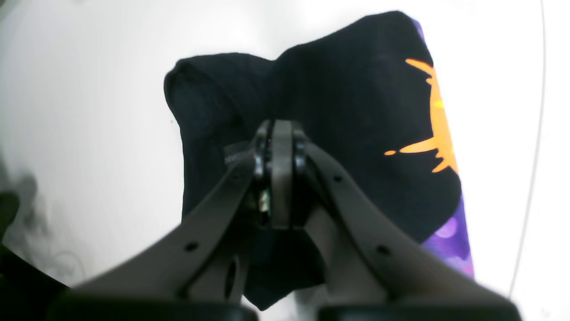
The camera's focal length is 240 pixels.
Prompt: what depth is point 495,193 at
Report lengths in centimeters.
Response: Relative to the camera, point 495,193 sits at a depth of 17.9 centimeters.

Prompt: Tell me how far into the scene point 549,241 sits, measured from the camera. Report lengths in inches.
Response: The range from the camera to point 549,241 is 6.8 inches.

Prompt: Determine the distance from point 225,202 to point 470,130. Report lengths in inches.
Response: Point 225,202 and point 470,130 are 7.7 inches apart.

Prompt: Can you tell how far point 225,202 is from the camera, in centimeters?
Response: Along the camera's viewing axis, point 225,202 is 7.4 centimeters out.

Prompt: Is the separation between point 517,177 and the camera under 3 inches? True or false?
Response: False.

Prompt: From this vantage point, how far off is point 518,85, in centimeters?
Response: From the viewpoint of this photo, point 518,85 is 17.3 centimeters away.

